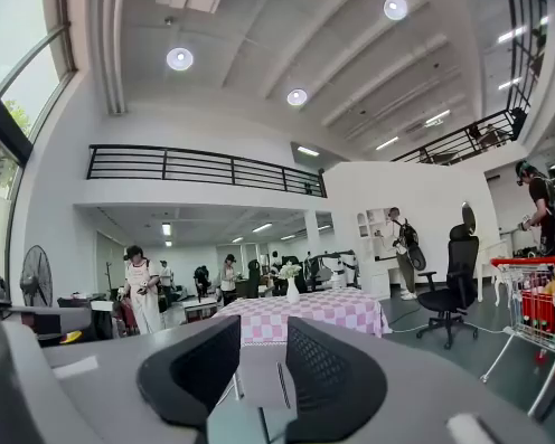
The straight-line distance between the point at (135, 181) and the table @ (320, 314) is 3.50m.
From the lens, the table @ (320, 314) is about 0.98m away.
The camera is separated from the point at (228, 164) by 3.87m.
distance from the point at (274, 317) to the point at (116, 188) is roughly 3.35m
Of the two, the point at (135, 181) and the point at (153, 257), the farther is the point at (153, 257).
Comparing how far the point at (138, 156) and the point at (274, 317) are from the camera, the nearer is the point at (274, 317).
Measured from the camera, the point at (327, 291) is 1.51m away.
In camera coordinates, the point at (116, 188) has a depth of 2.25m.
